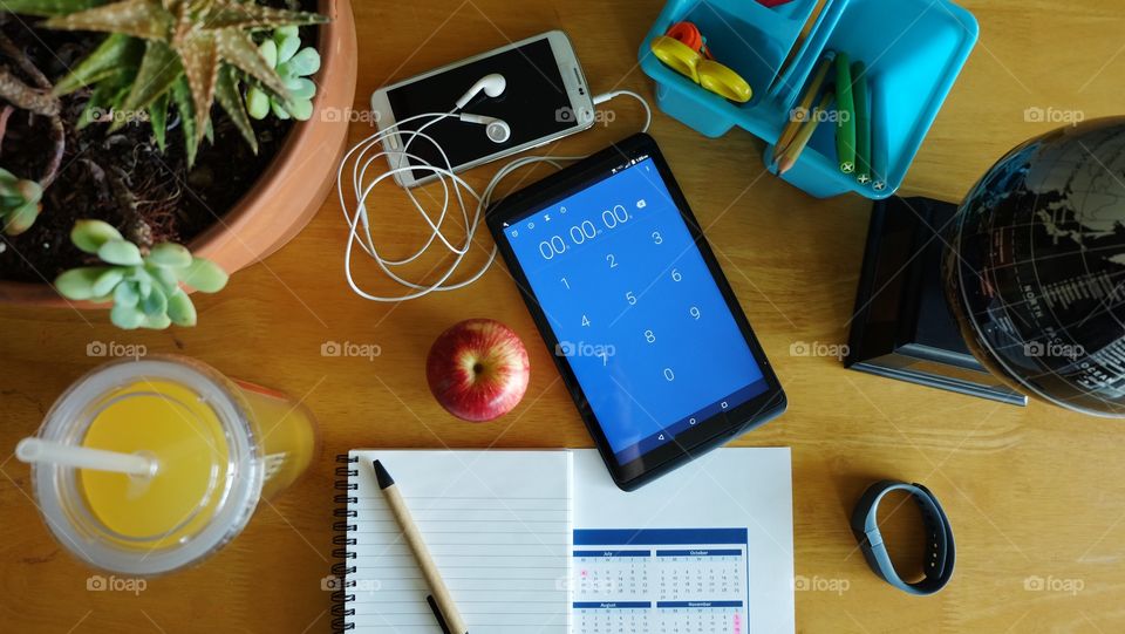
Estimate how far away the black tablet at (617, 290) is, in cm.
73.9
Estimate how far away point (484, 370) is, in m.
0.709
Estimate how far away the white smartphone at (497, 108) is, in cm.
75.4
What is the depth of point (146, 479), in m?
0.568
